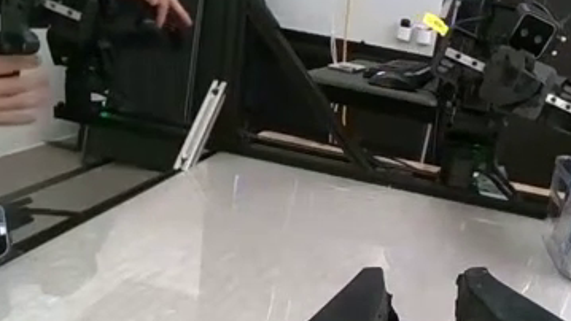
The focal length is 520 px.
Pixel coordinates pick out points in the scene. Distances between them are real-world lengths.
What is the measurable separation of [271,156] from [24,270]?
1.381ft

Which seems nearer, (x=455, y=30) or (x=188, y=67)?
(x=455, y=30)

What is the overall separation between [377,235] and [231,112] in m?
0.34

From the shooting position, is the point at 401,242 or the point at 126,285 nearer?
the point at 126,285

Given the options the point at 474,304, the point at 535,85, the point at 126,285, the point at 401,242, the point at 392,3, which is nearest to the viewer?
the point at 474,304

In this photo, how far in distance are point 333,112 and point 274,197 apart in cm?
17.8

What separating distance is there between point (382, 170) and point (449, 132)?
0.384 feet

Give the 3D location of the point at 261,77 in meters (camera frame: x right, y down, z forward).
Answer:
(-0.035, -0.136, 0.882)

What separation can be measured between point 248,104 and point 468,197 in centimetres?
37.3

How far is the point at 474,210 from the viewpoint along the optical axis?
70.4 cm

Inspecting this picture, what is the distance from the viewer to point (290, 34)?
3522mm

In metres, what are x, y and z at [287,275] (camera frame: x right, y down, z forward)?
(0.003, 0.107, 0.478)

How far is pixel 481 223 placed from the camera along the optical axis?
2.157 feet

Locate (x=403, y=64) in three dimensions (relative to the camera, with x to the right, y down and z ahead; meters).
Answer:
(0.356, -0.290, 1.543)

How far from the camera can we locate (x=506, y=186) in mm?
735

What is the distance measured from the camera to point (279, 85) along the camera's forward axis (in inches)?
36.84

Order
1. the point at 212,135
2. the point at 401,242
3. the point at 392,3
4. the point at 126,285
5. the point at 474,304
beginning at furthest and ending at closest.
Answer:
the point at 392,3, the point at 212,135, the point at 401,242, the point at 126,285, the point at 474,304

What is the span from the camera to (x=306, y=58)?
3501 millimetres

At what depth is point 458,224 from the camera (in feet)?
2.11

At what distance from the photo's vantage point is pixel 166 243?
519 millimetres

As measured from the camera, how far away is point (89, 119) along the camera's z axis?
905mm

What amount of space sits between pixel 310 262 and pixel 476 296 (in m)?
0.43

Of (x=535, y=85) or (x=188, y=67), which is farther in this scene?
(x=188, y=67)
